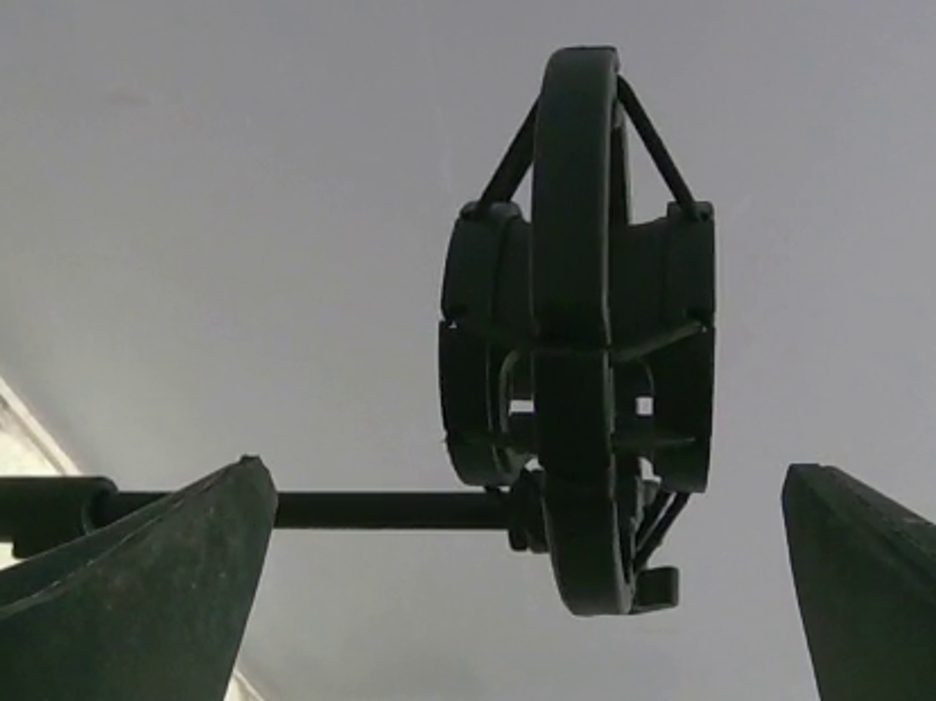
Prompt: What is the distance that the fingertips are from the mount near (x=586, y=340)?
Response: 36 mm

